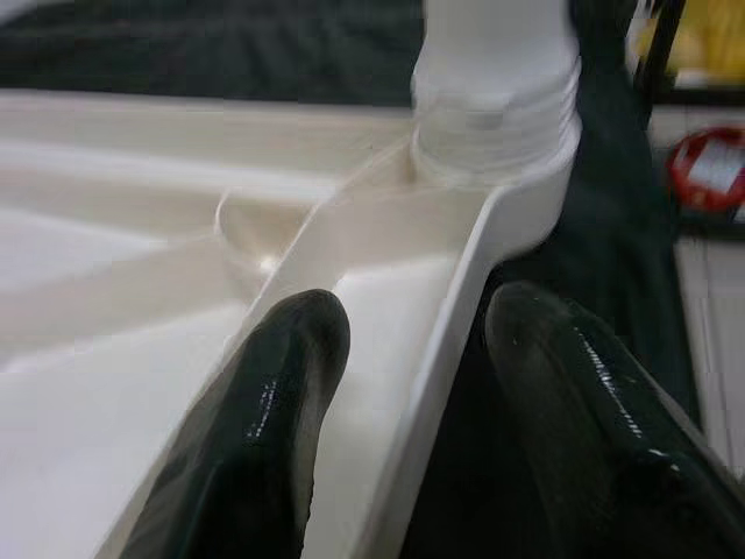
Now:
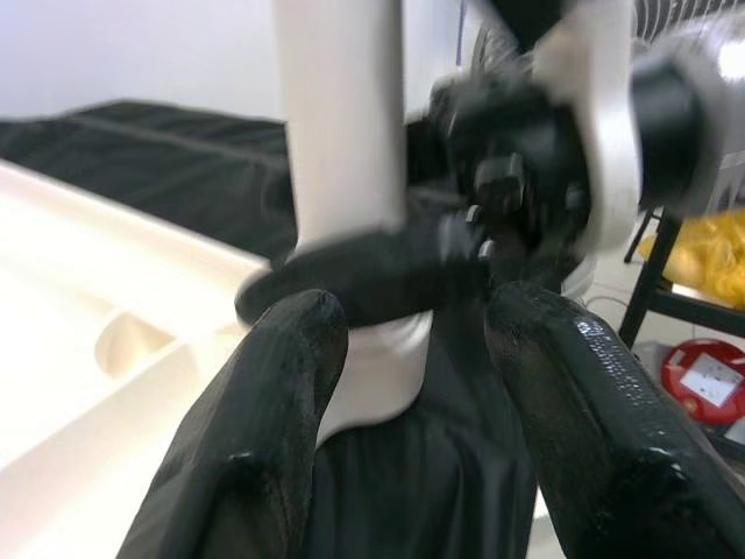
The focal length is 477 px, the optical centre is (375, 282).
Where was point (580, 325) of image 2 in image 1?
on the gripper
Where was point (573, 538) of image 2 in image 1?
on the gripper
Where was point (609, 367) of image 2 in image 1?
on the gripper
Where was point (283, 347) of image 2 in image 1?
on the gripper
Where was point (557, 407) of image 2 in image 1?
on the gripper
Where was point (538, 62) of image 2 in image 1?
out of view
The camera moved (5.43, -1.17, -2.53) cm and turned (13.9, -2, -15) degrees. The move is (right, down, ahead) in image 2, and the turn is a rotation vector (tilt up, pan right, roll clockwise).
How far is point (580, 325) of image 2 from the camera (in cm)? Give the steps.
Same point in image 1: it moves with the camera, so can't triangulate
Estimated depth ~ 7.0 cm
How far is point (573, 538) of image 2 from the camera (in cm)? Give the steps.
Same point in image 1: it moves with the camera, so can't triangulate
Estimated depth ~ 6.5 cm
